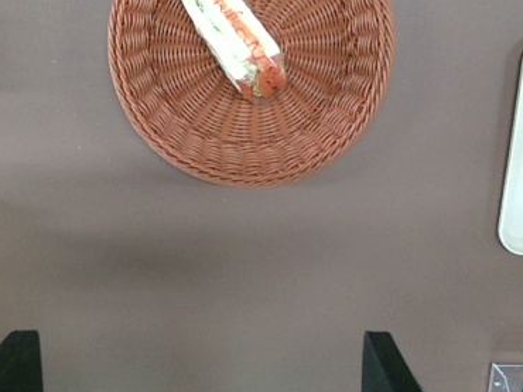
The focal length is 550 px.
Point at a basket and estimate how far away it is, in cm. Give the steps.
Position in the image: (144, 101)
Edges: (108, 40), (393, 40)
Size in the image = 393 - 108 = 285 px
Actual size ~ 29.3 cm
Depth = focal length * actual size / size in the image = 550 * 29.3 / 285 = 56.5 cm
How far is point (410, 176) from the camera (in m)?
0.653
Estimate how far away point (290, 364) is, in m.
0.706
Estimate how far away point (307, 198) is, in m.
0.656
